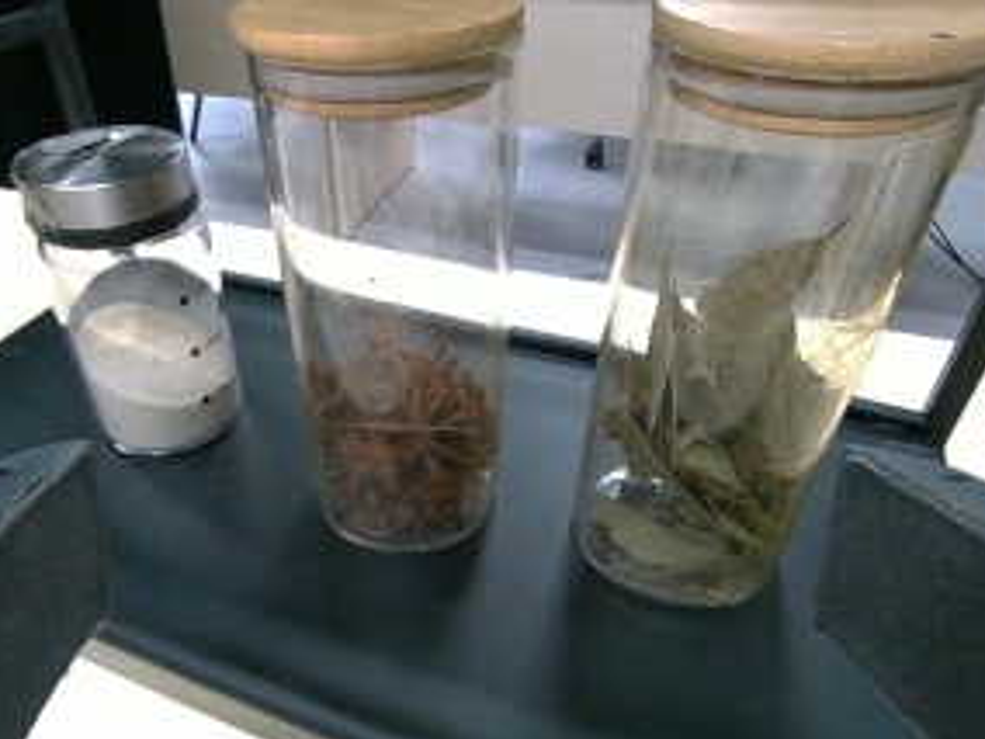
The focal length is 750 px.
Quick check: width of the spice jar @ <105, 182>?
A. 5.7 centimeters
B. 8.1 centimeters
A.
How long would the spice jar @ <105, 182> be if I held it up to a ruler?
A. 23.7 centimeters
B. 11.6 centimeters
B.
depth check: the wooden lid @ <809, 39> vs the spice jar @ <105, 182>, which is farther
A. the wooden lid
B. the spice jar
B.
